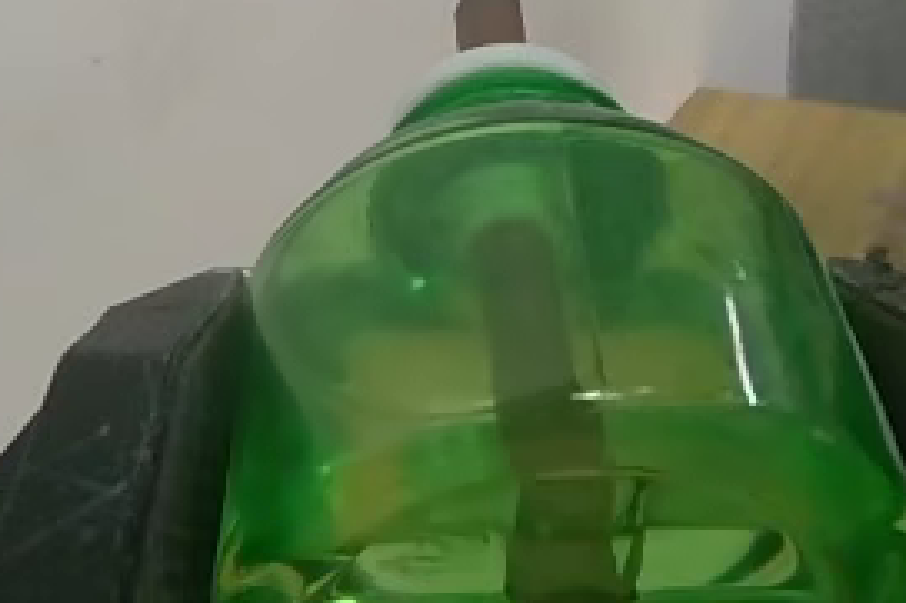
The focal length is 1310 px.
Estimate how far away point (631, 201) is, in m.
0.08
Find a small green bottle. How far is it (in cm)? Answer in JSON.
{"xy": [574, 524], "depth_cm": 7.3}
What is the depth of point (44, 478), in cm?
6.9
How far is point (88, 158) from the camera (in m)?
0.24
